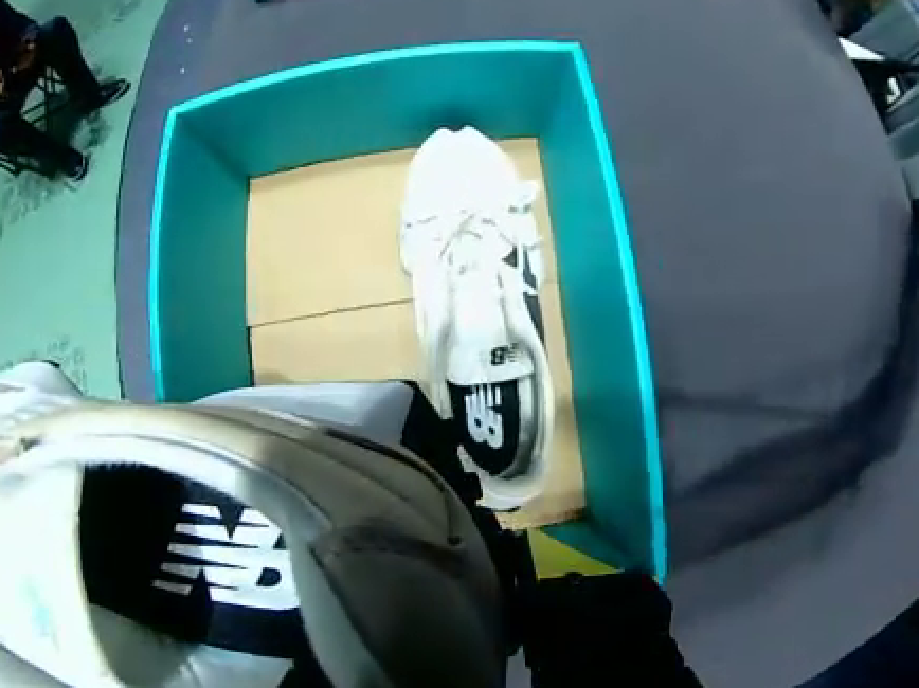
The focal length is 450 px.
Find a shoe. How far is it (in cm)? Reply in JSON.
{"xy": [469, 227], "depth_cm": 29.2}
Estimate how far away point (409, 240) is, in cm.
30.4
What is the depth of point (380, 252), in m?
0.36
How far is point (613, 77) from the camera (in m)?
0.40
